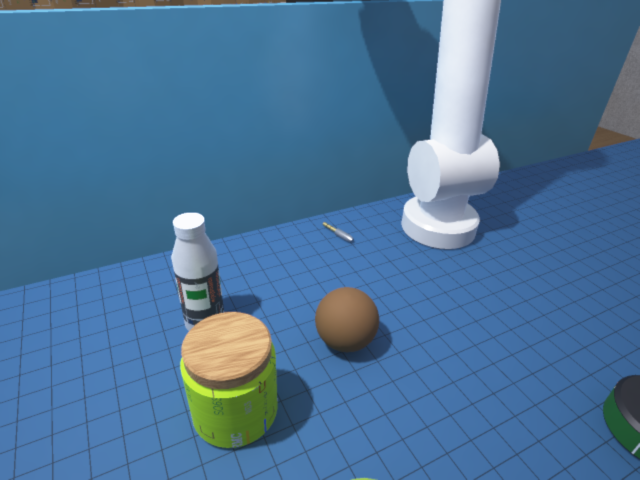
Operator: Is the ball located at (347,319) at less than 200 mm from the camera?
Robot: No.
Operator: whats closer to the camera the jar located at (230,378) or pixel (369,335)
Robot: The jar located at (230,378).
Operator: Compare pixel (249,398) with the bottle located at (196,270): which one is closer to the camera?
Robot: Pixel (249,398).
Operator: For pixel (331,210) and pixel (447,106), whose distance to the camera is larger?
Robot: Pixel (331,210).
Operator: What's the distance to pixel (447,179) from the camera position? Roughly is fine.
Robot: 590 mm.
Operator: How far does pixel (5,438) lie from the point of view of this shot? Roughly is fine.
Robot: 393 mm.
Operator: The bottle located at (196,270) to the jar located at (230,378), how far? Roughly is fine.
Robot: 144 mm.
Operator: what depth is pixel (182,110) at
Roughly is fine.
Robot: 683 mm.
